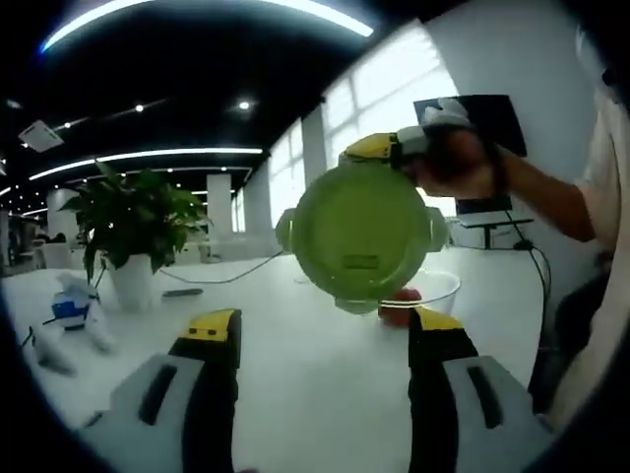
I'd like the distance from the camera to the surface at (x=337, y=209). Around 9.0 in
Is the separation between the surface at (x=247, y=121) and the camera under 180 in? (yes/no) Yes
Let me know whether the surface at (x=206, y=331) is farther from the camera than 1 in. (yes/no) Yes
Kindly provide the distance between the surface at (x=382, y=70) and the surface at (x=206, y=331). Around 92.2 in
distance camera the surface at (x=296, y=166) Around 131.3 in
